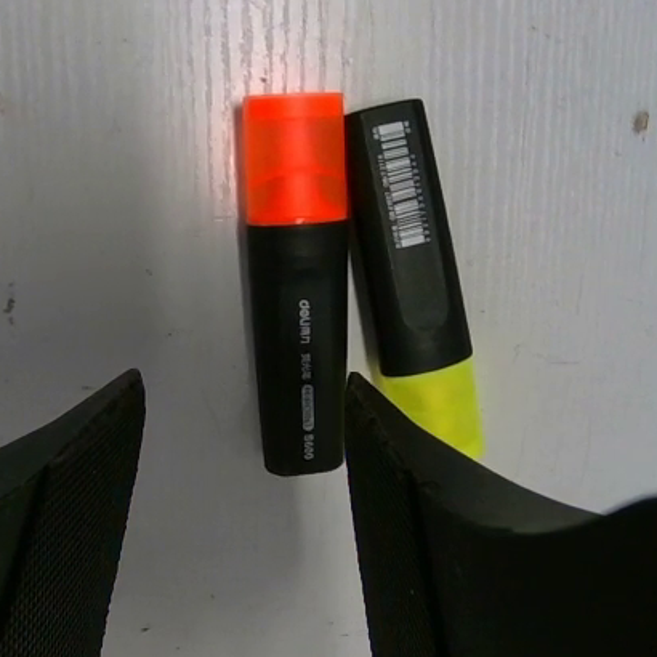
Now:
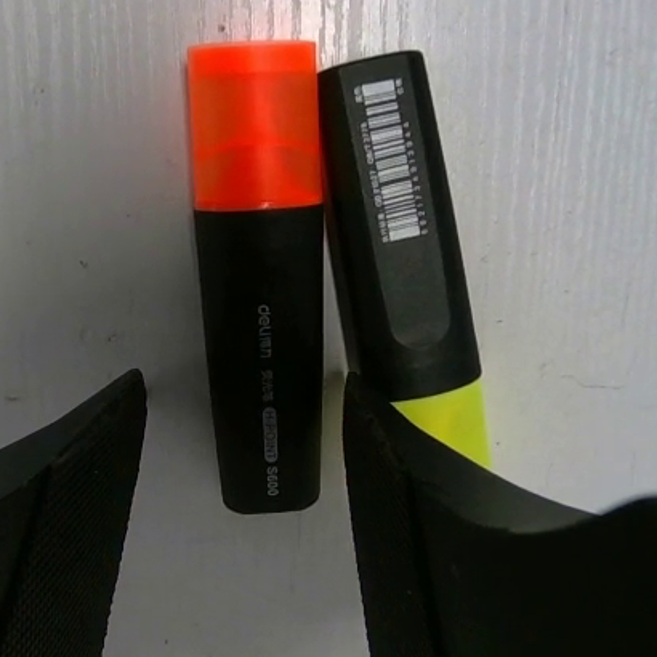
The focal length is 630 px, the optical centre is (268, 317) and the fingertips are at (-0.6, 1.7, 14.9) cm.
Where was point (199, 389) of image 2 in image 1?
[247, 372]
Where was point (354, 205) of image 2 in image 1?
[372, 219]
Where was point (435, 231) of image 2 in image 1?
[435, 239]
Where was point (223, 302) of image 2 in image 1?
[271, 299]
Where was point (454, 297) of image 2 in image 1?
[451, 291]
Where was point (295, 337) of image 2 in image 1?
[328, 326]
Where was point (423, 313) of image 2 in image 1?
[428, 304]
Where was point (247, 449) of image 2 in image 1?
[287, 421]
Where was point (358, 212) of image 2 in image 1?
[375, 224]
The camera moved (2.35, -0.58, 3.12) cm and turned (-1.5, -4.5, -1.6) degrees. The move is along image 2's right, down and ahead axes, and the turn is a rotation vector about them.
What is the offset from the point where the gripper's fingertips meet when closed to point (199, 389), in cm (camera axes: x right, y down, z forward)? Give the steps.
Match in image 1: (247, 372)
Lens distortion: small
Corrected for the turn = (247, 372) rotated by (1.5, 4.5, 1.6) degrees = (295, 356)
Disparity in x = 295 - 199 = 96 px
Pixels from centre = 295 - 268 = 27 px
Depth = (focal length · move right - pixels from centre · move ahead) / disparity = (630 · 2.35 - 27 · 3.12) / 96 = (1480.5 - 84.24) / 96 = 1396.26 / 96 = 14.5 cm
Right of the camera = (x - centre x) · depth / focal length = (199 - 268) · 14.5 / 630 = -1.6 cm
Down from the camera = (y - centre y) · depth / focal length = (389 - 317) · 14.5 / 630 = 1.7 cm
From the fingertips = (right, down, depth) - fingertips = (-1.6, 1.7, 14.5) - (-0.6, 1.7, 14.9) = (-1.0, 0.0, -0.4) cm
Between the fingers? yes
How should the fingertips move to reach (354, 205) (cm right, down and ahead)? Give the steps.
Match in image 1: (372, 219)
Lens distortion: small
Corrected for the turn = (372, 219) rotated by (1.5, 4.5, 1.6) degrees = (427, 204)
Disparity in x = 427 - 354 = 73 px
Pixels from centre = 427 - 268 = 159 px
Depth = (focal length · move right - pixels from centre · move ahead) / disparity = (630 · 2.35 - 159 · 3.12) / 73 = (1480.5 - 496.08) / 73 = 984.42 / 73 = 13.5 cm
Right of the camera = (x - centre x) · depth / focal length = (354 - 268) · 13.5 / 630 = 1.8 cm
Down from the camera = (y - centre y) · depth / focal length = (205 - 317) · 13.5 / 630 = -2.4 cm
From the fingertips = (right, down, depth) - fingertips = (1.8, -2.4, 13.5) - (-0.6, 1.7, 14.9) = (2.4, -4.1, -1.4) cm
Between the fingers? no
